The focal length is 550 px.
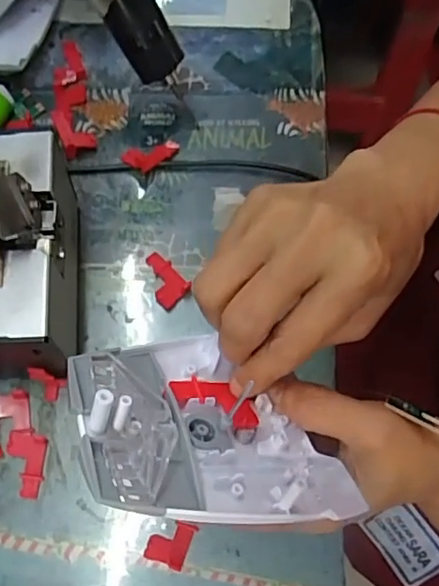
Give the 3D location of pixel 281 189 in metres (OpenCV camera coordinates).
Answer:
(0.024, -0.040, 0.227)

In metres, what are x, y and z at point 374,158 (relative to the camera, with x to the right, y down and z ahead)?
(0.069, -0.060, 0.264)

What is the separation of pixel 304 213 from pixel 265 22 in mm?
294

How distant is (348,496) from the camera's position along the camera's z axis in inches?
8.39

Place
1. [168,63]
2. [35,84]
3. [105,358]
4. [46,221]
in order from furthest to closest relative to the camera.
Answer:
[35,84]
[168,63]
[46,221]
[105,358]

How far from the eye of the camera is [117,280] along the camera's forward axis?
36.5cm

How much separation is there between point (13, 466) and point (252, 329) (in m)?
0.198

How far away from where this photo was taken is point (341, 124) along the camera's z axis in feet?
3.803

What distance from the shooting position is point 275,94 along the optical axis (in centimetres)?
42.3

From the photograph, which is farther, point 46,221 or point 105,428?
point 46,221

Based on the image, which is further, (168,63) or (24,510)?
(168,63)

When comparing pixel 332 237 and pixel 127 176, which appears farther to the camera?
pixel 127 176

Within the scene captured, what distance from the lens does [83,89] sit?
418 millimetres

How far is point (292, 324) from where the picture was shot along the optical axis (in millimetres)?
208

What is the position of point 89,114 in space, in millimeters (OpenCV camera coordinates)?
(-96, -130, 409)

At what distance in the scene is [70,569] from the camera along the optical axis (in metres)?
0.295

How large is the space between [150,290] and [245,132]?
0.140 metres

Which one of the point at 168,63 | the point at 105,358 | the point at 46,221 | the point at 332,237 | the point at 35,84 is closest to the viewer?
the point at 332,237

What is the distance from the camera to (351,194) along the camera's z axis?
22.6 cm

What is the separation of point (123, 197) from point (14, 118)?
0.103 m

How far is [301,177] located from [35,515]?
11.14 inches

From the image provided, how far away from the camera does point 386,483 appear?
226 mm

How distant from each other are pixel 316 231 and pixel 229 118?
24.2cm
